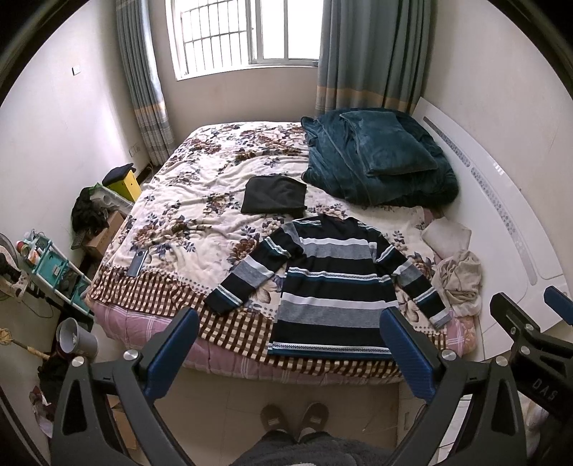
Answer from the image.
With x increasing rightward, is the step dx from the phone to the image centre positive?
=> yes
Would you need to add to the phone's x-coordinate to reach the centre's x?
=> yes
